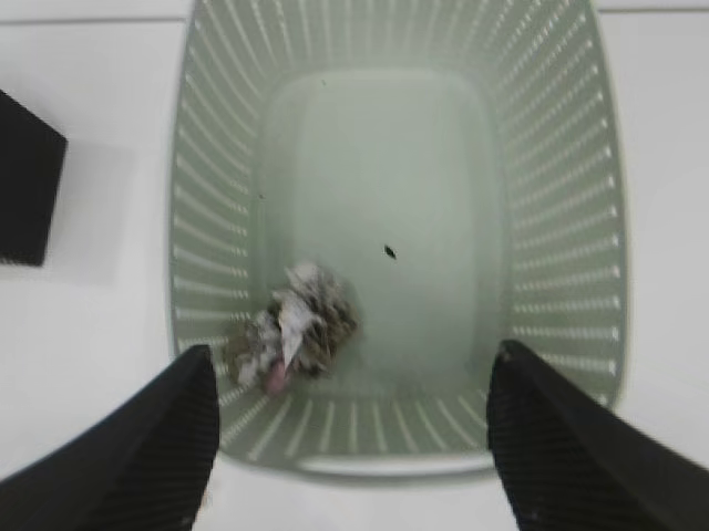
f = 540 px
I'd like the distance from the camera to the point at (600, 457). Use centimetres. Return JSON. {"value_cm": 7}
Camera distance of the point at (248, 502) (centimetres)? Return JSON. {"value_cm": 25}
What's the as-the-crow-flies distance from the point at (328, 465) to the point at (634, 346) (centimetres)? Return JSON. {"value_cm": 17}
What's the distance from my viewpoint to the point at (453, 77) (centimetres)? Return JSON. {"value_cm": 28}
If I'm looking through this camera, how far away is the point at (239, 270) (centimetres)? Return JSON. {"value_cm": 25}
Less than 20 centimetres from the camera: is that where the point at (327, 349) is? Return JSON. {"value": false}
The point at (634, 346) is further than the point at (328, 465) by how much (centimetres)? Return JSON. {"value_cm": 8}
